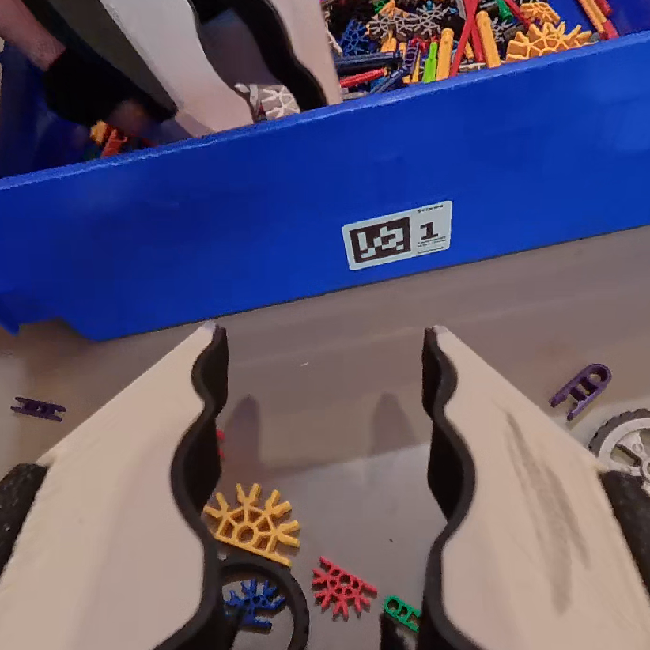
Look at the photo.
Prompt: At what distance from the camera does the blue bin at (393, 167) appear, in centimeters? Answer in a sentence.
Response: The blue bin at (393, 167) sits 20.8 cm from the camera.

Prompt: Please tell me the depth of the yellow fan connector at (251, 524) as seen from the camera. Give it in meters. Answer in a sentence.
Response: The camera is separated from the yellow fan connector at (251, 524) by 0.219 m.

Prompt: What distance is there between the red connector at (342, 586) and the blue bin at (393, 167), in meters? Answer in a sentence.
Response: Taking depth into account, the red connector at (342, 586) and the blue bin at (393, 167) are 0.139 m apart.

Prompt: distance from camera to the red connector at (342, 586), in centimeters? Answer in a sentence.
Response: The red connector at (342, 586) appears at a camera distance of 20.7 cm.

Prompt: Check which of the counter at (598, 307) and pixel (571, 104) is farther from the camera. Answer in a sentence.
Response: Of the counter at (598, 307) and pixel (571, 104), the more distant from the viewpoint is the counter at (598, 307).

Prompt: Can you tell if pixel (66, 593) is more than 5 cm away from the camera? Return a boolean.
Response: true

